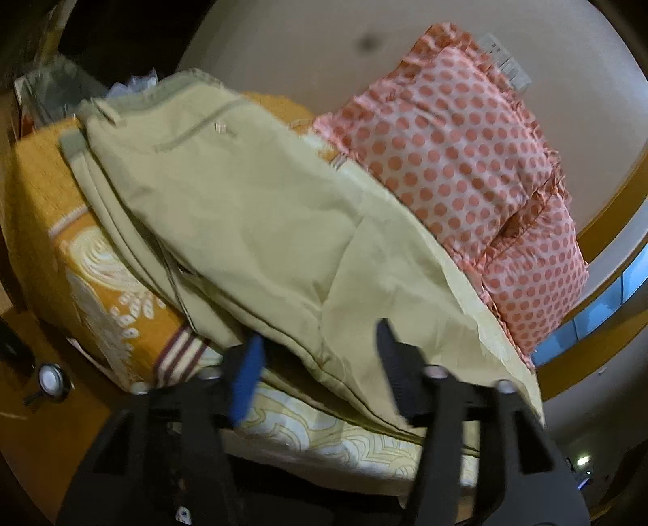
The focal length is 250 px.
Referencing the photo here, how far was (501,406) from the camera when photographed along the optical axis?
0.174 feet

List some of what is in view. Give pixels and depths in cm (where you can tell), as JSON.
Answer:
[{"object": "pale khaki pants", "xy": [251, 210], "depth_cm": 15.1}, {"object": "orange patterned cover", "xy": [93, 283]}]

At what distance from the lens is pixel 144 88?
150 millimetres

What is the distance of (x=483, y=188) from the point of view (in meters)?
0.435

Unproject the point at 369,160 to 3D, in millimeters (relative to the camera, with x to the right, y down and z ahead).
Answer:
(94, -208, 451)

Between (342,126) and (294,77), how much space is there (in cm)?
21.2

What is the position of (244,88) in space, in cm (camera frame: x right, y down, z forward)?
(-21.0, -48.6, 52.8)

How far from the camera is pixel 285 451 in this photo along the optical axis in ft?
0.335

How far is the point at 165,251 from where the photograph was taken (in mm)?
105

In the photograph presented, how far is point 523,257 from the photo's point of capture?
0.487 metres

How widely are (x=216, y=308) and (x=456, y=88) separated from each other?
57.1cm

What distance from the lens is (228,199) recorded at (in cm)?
14.5

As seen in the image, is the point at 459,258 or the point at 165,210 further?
the point at 459,258

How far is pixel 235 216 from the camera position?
0.140 m

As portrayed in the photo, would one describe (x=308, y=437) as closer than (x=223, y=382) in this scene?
No

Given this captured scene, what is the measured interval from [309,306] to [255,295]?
0.104 ft

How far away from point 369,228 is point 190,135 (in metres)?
0.176

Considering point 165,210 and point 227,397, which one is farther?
point 165,210
